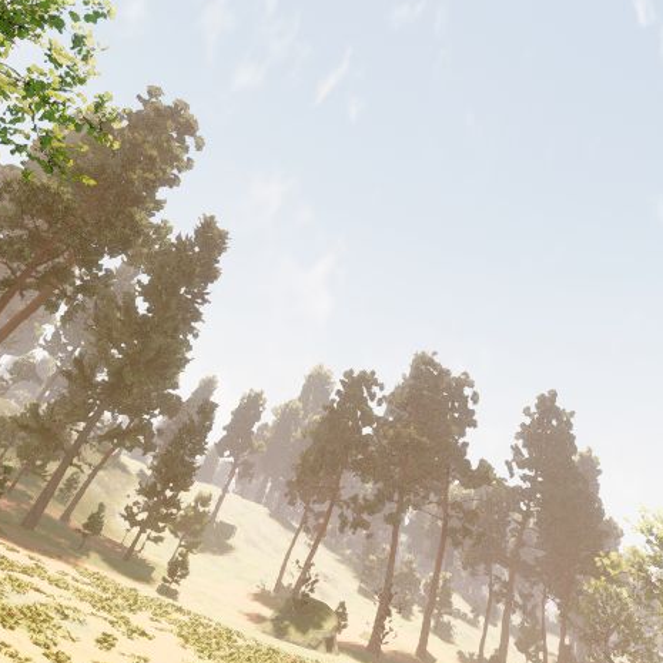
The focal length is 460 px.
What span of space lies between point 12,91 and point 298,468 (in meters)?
65.8

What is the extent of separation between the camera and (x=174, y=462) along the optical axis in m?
45.8

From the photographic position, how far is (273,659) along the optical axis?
2590 cm

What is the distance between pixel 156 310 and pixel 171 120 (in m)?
22.8

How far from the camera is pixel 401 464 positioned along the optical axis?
6025 centimetres

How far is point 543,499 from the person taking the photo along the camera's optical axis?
218ft

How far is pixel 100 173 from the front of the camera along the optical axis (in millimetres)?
37517

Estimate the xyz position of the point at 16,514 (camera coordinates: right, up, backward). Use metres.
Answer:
(-25.92, -15.05, -39.35)

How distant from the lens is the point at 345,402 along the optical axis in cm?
5927

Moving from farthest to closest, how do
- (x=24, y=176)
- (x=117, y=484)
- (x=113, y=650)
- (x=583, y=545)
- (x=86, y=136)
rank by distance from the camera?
(x=117, y=484) → (x=583, y=545) → (x=86, y=136) → (x=113, y=650) → (x=24, y=176)

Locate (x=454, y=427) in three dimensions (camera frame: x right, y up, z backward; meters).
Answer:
(16.53, -12.65, -60.44)

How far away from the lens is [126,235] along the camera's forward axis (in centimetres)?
3652

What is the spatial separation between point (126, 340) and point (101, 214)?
13.1 metres

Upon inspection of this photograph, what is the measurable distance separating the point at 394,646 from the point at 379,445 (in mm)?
24262

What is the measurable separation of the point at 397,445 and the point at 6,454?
5300 centimetres

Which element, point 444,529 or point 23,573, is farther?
point 444,529

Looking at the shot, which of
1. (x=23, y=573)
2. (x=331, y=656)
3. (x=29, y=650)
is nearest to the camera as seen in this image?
(x=29, y=650)

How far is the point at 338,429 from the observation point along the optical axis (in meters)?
59.3

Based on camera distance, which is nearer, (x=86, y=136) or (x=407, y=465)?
(x=86, y=136)

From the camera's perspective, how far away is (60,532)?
40.8 metres

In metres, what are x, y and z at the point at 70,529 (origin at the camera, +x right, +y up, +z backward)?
(-24.20, -18.46, -44.26)

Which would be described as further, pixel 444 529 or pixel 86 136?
pixel 444 529

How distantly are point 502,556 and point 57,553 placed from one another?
59.7 m
